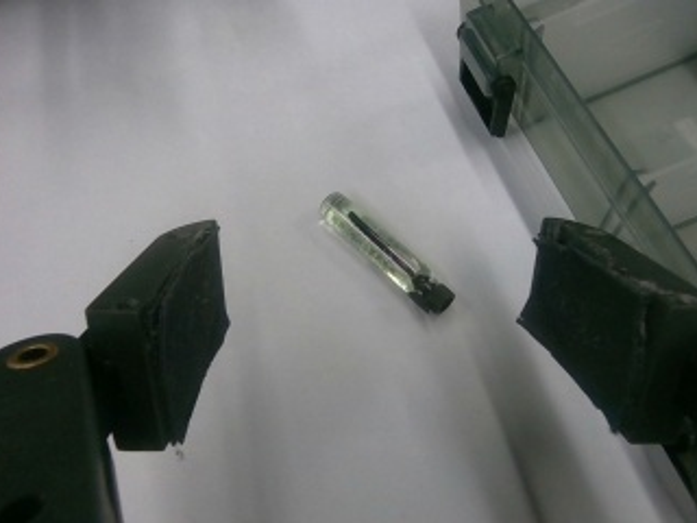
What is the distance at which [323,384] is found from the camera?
0.456ft

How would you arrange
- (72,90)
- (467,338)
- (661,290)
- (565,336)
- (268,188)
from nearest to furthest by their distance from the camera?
(661,290)
(565,336)
(467,338)
(268,188)
(72,90)

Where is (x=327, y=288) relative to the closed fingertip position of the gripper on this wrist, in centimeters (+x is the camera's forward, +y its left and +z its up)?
(3.7, 1.4, -0.2)

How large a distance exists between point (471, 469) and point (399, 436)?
2.0cm

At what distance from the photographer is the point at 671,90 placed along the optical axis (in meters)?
0.145

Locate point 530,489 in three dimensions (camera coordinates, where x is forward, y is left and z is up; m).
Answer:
(0.117, -0.045, -0.056)

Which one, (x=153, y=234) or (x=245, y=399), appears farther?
(x=153, y=234)

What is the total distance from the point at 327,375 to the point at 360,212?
0.051 metres

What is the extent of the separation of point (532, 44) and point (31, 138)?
21.2 centimetres

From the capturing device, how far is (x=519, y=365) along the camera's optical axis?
128mm

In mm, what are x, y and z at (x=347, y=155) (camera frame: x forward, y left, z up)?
(165, 0, 37)

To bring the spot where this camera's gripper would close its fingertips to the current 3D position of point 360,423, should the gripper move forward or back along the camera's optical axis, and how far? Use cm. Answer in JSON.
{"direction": "forward", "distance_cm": 2.0}

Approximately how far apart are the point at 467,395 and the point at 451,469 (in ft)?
0.063

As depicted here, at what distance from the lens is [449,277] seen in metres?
0.141

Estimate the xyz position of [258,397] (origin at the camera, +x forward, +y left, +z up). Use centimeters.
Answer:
(14.3, 2.7, -4.1)

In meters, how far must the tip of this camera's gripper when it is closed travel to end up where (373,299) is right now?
0.032

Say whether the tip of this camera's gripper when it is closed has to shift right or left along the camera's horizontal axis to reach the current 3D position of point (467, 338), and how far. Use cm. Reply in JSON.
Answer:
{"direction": "right", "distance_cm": 2.6}

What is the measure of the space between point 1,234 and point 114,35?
0.346ft

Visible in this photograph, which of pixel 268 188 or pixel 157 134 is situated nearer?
pixel 268 188

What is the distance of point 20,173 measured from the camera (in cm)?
20.6

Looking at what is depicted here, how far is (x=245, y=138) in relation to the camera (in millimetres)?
180

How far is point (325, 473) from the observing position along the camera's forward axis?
13.0 centimetres

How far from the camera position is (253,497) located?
0.133 meters

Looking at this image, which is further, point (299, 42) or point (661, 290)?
point (299, 42)

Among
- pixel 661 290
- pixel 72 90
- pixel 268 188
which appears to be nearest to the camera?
pixel 661 290

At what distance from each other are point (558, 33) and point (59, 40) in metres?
0.233

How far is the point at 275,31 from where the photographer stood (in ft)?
0.645
